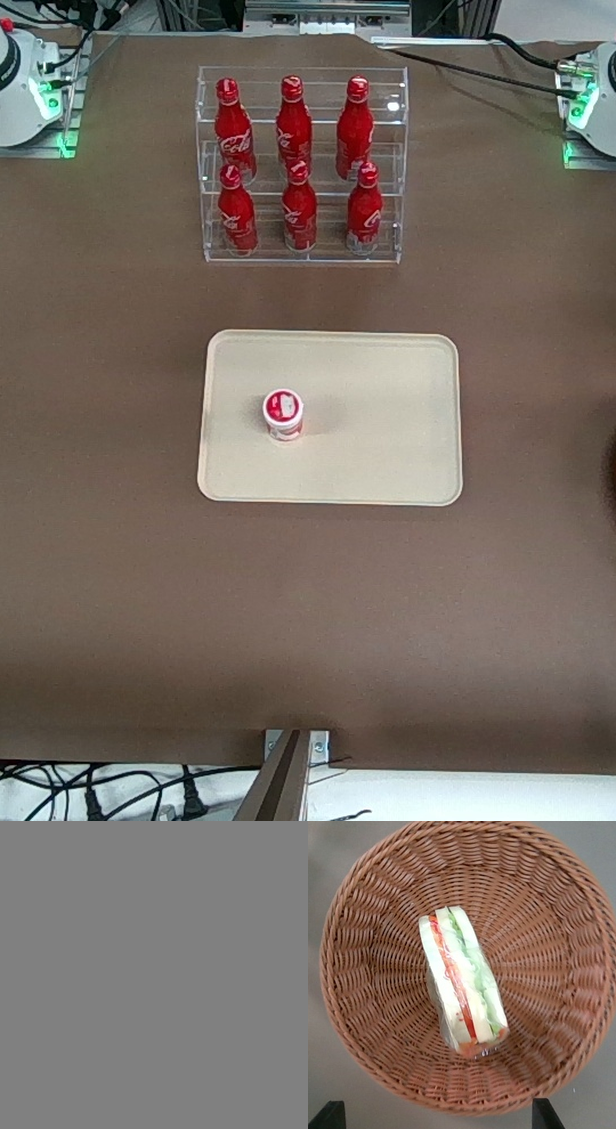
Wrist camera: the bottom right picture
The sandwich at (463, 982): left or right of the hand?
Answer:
right
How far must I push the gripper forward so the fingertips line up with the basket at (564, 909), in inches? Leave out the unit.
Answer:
6.9
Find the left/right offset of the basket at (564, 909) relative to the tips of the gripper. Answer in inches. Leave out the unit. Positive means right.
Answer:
4.7
